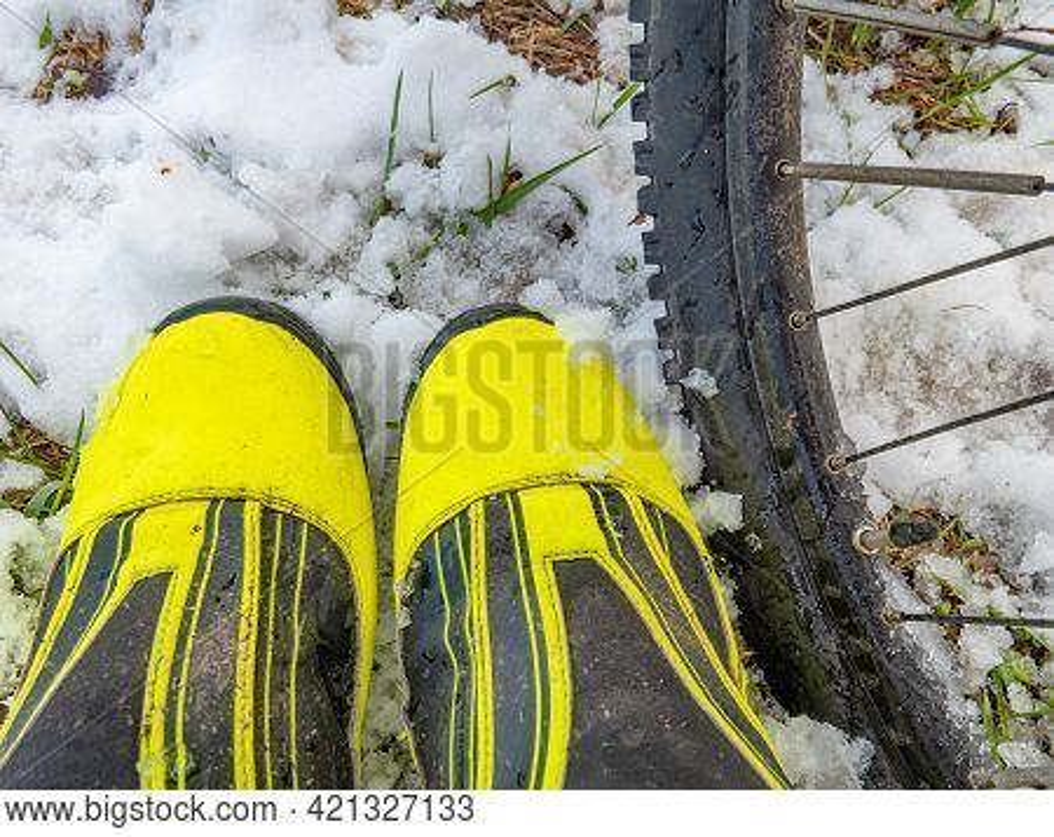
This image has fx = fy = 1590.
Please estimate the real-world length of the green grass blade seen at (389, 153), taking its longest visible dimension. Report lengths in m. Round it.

0.06 meters.

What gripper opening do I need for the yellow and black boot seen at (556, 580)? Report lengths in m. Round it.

0.12 meters.

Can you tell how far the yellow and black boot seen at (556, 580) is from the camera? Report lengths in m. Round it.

0.57 meters.

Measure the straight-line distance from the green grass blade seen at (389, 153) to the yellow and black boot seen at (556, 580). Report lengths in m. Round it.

0.20 meters.

